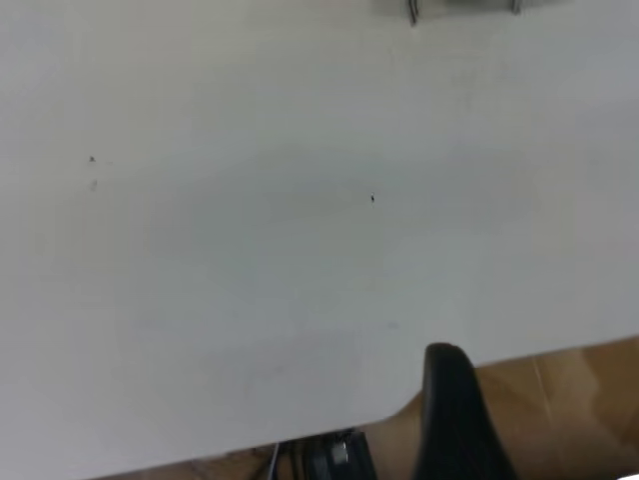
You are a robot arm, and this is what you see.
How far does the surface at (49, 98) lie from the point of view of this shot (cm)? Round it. 49 cm from the camera.
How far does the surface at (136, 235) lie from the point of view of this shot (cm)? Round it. 45 cm from the camera.
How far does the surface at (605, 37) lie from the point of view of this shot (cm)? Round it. 49 cm from the camera.
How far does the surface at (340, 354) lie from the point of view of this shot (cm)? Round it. 43 cm from the camera.
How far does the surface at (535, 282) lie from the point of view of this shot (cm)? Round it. 44 cm from the camera.
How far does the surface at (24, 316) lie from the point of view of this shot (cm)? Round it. 44 cm from the camera.
